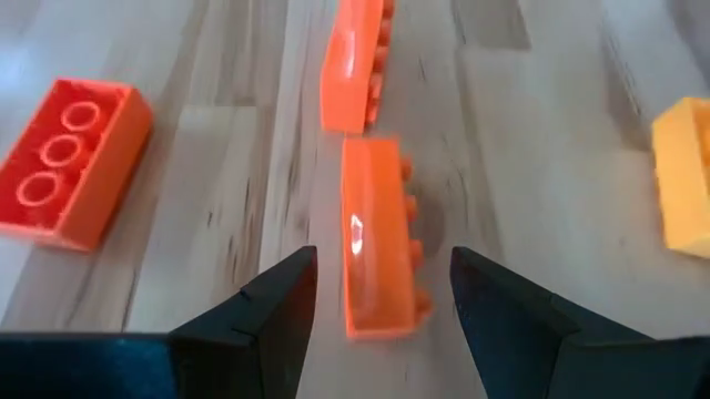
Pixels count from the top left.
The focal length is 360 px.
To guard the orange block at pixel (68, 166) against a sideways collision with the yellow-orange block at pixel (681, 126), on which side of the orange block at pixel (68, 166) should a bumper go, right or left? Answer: right
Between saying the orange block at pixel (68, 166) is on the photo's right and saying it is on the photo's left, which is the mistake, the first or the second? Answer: the first
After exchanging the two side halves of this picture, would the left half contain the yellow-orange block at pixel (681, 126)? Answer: yes
